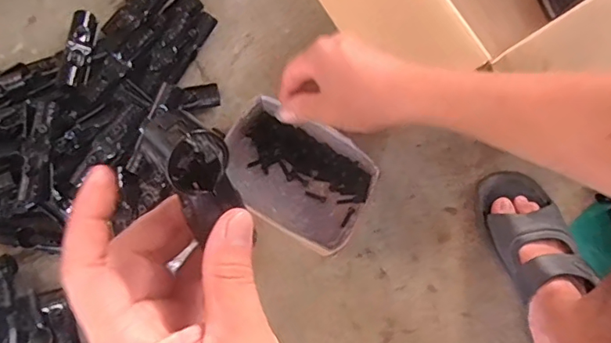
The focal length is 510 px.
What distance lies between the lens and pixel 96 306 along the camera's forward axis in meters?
0.227

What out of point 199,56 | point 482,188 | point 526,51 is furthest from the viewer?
point 199,56

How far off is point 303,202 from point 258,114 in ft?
0.456

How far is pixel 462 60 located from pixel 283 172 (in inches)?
11.19

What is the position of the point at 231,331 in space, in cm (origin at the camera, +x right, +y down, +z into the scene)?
(-3.3, 7.2, 22.9)

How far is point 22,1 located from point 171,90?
33.3 centimetres

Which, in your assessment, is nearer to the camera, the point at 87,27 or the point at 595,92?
the point at 595,92

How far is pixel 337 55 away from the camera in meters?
0.418

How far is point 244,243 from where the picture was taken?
250mm

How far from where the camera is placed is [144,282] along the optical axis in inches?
10.21

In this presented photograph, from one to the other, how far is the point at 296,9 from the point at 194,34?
0.540 feet

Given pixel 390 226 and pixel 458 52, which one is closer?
pixel 458 52

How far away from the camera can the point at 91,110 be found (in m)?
0.699

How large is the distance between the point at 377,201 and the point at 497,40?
0.302 m

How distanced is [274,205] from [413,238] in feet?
0.661

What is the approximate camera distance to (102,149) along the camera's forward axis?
0.676 m

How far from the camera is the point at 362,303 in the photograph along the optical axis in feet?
2.283

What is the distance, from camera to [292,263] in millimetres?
705

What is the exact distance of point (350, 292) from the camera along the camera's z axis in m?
0.694

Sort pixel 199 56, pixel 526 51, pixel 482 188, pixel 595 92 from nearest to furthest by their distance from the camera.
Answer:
pixel 595 92 → pixel 526 51 → pixel 482 188 → pixel 199 56

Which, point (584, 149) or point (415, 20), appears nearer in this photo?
point (584, 149)

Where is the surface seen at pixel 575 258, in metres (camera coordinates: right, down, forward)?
(0.354, 0.114, 0.664)

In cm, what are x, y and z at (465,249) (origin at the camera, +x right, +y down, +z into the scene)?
(22.5, 10.9, 71.1)
